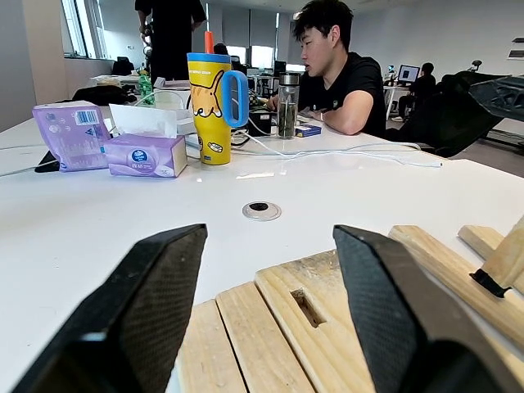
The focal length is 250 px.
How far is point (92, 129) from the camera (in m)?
0.446
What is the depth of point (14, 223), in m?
0.307
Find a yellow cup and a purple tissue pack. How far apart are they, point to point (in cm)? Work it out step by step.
Yellow cup: at (211, 74), depth ≈ 45.7 cm
Purple tissue pack: at (74, 131), depth ≈ 43.4 cm
Difference in the image plane ≈ 26.1 cm
Depth difference = 45.7 − 43.4 = 2.3 cm
Straight-line distance = √(difference in the image plane² + depth difference²) = √(26.1² + 2.3²) = 26.2 cm
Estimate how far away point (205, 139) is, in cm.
52.0
